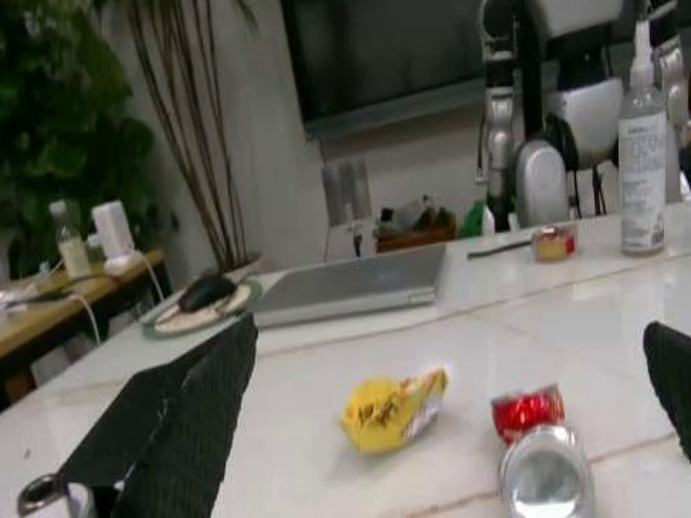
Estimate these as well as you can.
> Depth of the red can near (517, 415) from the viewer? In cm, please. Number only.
34.1
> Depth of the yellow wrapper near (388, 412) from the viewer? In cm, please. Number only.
38.1
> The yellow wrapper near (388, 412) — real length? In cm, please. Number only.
8.8
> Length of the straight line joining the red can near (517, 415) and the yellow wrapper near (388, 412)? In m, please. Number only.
0.105
